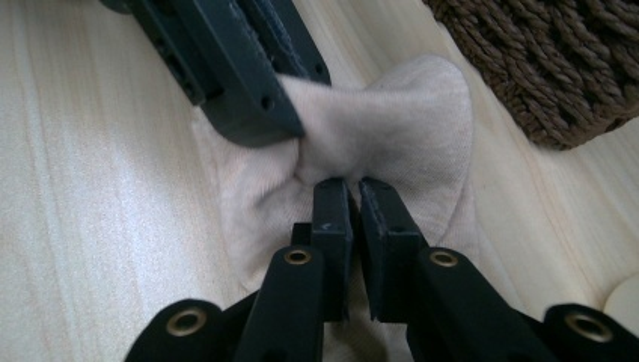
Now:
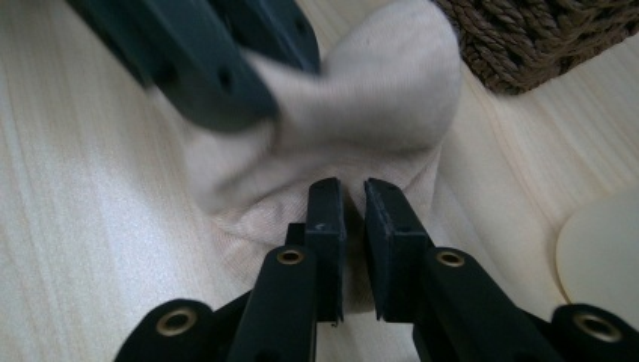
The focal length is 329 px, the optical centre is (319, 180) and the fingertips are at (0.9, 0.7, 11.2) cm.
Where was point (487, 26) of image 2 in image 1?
[540, 81]
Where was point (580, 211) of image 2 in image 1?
[626, 280]
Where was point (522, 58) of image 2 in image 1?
[576, 118]
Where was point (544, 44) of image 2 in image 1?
[604, 110]
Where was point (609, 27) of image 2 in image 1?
out of view
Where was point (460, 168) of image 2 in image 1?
[502, 223]
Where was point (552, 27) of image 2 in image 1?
[616, 95]
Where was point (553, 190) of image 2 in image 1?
[596, 254]
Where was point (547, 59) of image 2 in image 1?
[604, 124]
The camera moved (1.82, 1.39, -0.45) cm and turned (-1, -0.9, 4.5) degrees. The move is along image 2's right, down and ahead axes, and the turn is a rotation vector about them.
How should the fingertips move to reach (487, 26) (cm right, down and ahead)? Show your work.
Same point in image 1: (540, 81)
Lens distortion: small
Corrected for the turn = (540, 81) rotated by (1, 0.9, -4.5) degrees = (540, 56)
Disparity in x = 540 - 487 = 53 px
Pixels from centre = 540 - 319 = 221 px
Depth = (focal length * move right - pixels from centre * move ahead) / disparity = (329 * 1.82 - 221 * (-0.45)) / 53 = (598.78 - (-99.45)) / 53 = 698.23 / 53 = 13.2 cm
Right of the camera = (x - centre x) * depth / focal length = (487 - 319) * 13.2 / 329 = 6.7 cm
Down from the camera = (y - centre y) * depth / focal length = (26 - 180) * 13.2 / 329 = -6.2 cm
Offset = (right, down, depth) - fingertips = (6.7, -6.2, 13.2) - (0.9, 0.7, 11.2) = (5.8, -6.9, 2.0) cm
Between the fingers? no
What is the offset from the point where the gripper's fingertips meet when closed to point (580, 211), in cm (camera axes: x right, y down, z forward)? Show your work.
Same point in image 1: (626, 280)
Lens distortion: small
Corrected for the turn = (626, 280) rotated by (1, 0.9, -4.5) degrees = (641, 250)
Disparity in x = 641 - 580 = 61 px
Pixels from centre = 641 - 319 = 322 px
Depth = (focal length * move right - pixels from centre * move ahead) / disparity = (329 * 1.82 - 322 * (-0.45)) / 61 = (598.78 - (-144.9)) / 61 = 743.68 / 61 = 12.2 cm
Right of the camera = (x - centre x) * depth / focal length = (580 - 319) * 12.2 / 329 = 9.7 cm
Down from the camera = (y - centre y) * depth / focal length = (211 - 180) * 12.2 / 329 = 1.1 cm
Offset = (right, down, depth) - fingertips = (9.7, 1.1, 12.2) - (0.9, 0.7, 11.2) = (8.8, 0.4, 1.0) cm
Between the fingers? no
